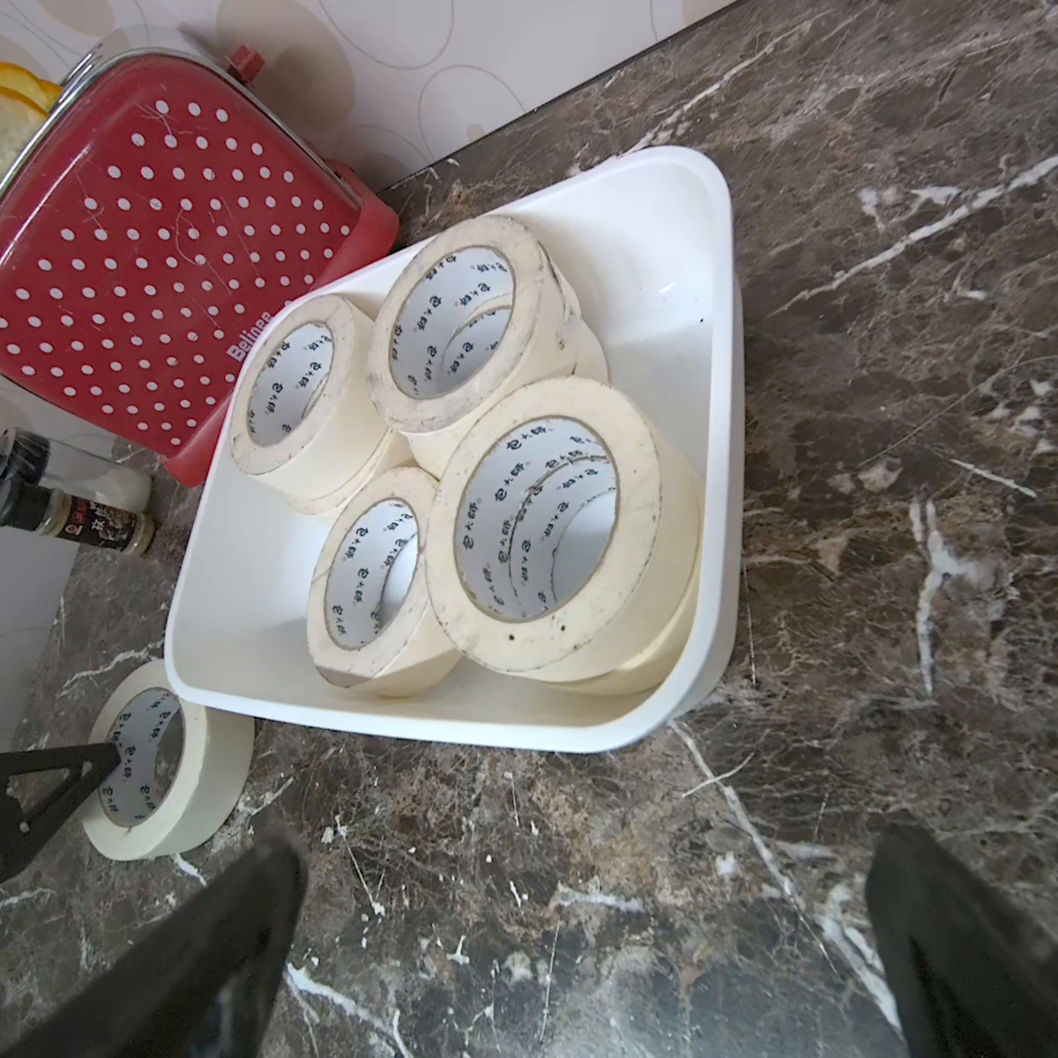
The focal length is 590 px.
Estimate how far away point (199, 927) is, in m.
0.072
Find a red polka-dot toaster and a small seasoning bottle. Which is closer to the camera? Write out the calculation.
Red polka-dot toaster: pixel (167, 218), depth ≈ 39.2 cm
Small seasoning bottle: pixel (33, 509), depth ≈ 49.5 cm
Compare the depths: 39.2 < 49.5
Closer to the camera: red polka-dot toaster
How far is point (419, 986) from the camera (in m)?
0.287
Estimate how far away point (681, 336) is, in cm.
32.0
